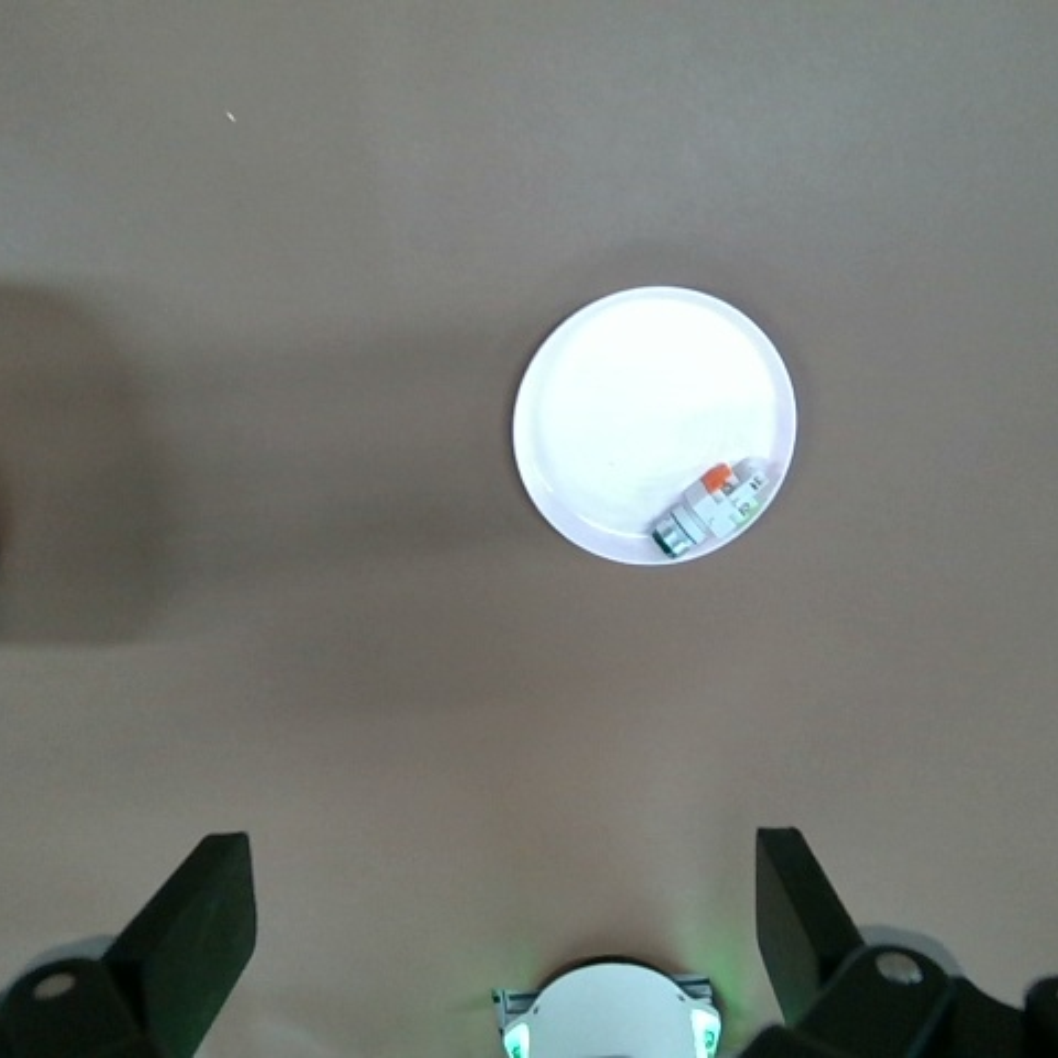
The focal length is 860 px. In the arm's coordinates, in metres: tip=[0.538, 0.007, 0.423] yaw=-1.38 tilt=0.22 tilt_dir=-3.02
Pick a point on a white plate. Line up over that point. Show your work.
White plate: at (655, 386)
Spot straight below the gripper: (546, 413)
Gap right in the picture: about 0.072 m
Gap up in the picture: about 0.017 m
Picture right, in the arm's axes = (cos(yaw), sin(yaw)) = (cos(-1.38), sin(-1.38)) = (0.190, -0.982)
Picture up, in the arm's axes = (-sin(yaw), cos(yaw)) = (0.982, 0.190)
Move = gap right * picture right + gap up * picture up = 0.072 * (0.190, -0.982) + 0.017 * (0.982, 0.190) = (0.030, -0.067) m
New position = tip + move = (0.538, 0.007) + (0.030, -0.067) = (0.568, -0.060) m
Length of the move = sqrt(0.030^2 + (-0.067)^2) = 0.073 m
Lined up to begin with (within 0.02 m)? 0.073 >= 0.02, so no
